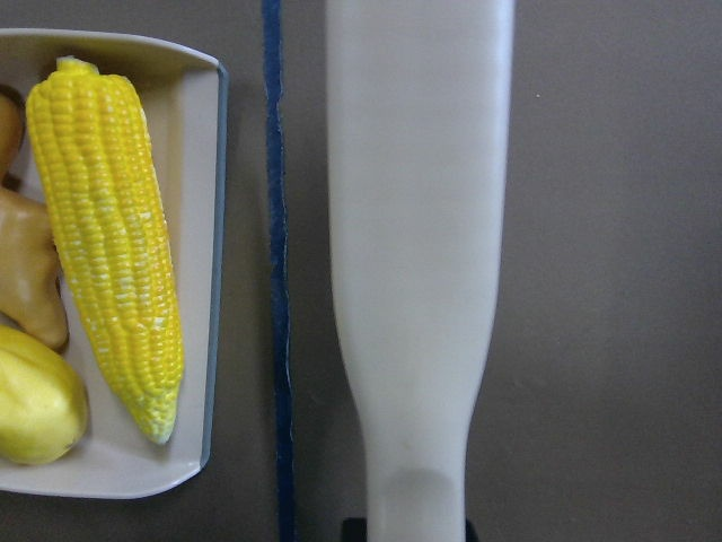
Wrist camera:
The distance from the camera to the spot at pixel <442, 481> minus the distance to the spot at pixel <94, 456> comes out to -7 inches.
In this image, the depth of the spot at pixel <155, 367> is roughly 10 inches.
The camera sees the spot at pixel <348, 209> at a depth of 4 inches.
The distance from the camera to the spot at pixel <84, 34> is 10 inches.
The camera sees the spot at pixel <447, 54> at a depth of 4 inches.
